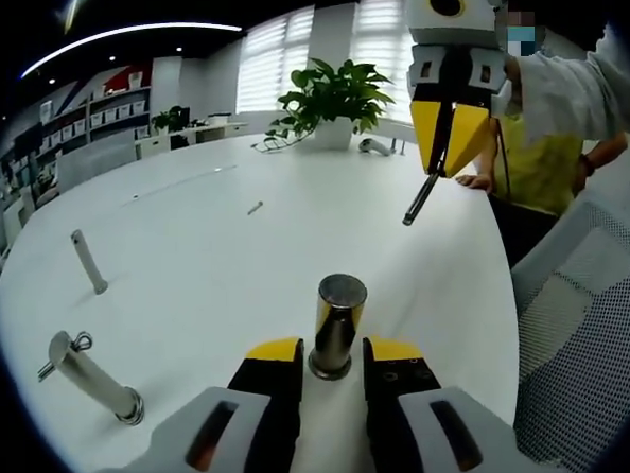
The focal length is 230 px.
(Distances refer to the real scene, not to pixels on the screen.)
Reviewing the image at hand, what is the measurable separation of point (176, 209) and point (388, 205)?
0.330 meters

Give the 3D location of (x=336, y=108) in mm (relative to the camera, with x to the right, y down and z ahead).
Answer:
(66, -429, 662)

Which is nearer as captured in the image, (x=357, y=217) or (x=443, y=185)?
(x=357, y=217)

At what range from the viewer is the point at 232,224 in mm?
258

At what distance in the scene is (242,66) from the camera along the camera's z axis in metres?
3.066

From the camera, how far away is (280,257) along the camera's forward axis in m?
0.208

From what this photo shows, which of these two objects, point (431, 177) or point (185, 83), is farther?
point (185, 83)

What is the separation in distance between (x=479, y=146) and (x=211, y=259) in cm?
23.0

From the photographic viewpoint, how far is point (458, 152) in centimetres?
9.2

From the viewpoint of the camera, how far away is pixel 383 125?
2.130 m

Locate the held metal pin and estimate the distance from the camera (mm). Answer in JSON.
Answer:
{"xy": [337, 311], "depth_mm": 84}

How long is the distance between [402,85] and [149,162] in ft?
7.625

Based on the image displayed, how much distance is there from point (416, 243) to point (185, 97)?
5.622 meters

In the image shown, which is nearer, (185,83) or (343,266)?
(343,266)

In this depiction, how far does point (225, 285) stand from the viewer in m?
0.170

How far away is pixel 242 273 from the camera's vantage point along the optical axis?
0.186m

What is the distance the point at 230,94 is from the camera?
346.4cm

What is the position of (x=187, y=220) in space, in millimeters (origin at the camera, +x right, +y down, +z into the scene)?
(-170, -22, 262)
